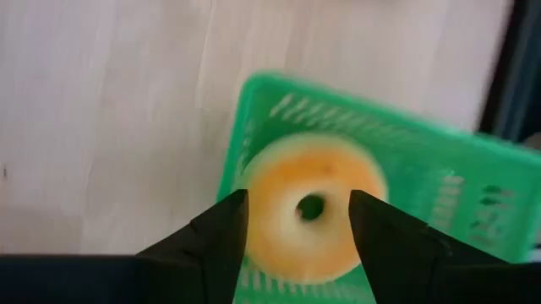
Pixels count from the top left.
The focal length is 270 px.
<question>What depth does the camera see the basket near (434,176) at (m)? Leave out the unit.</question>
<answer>0.178</answer>
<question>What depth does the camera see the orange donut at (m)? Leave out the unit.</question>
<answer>0.123</answer>
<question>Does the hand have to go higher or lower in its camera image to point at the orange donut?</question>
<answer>down</answer>
